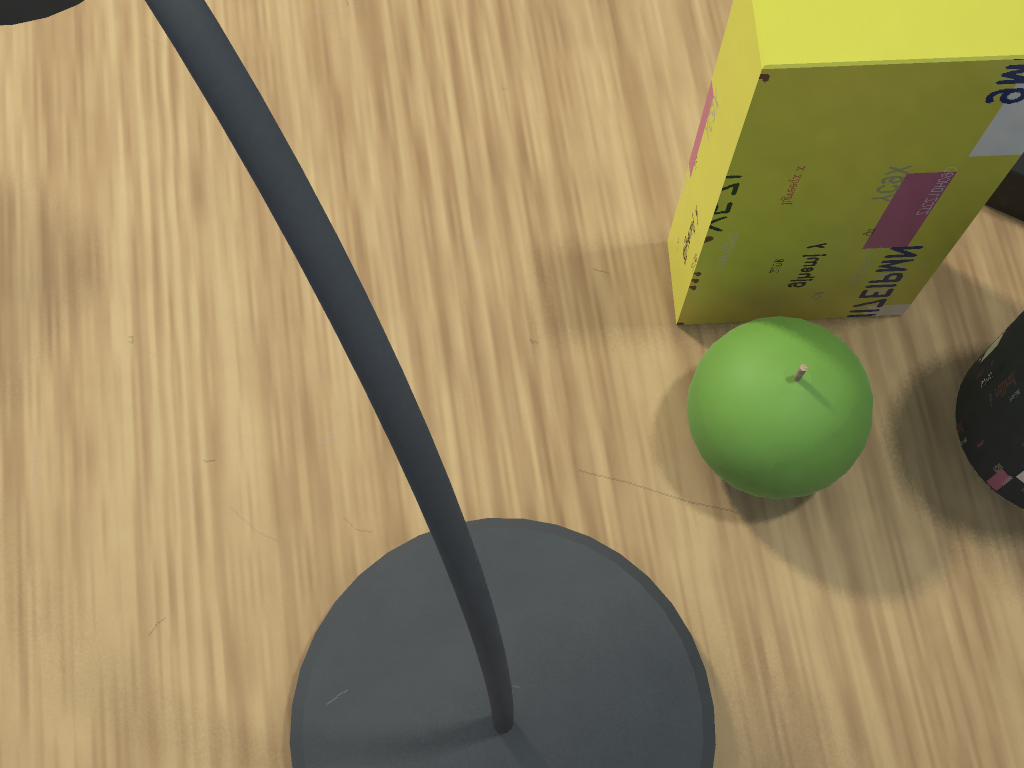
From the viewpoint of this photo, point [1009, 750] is 18.2 inches away.
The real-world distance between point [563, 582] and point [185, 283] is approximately 7.7 inches.
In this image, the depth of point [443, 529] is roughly 10.0 inches.
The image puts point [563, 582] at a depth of 18.3 inches.
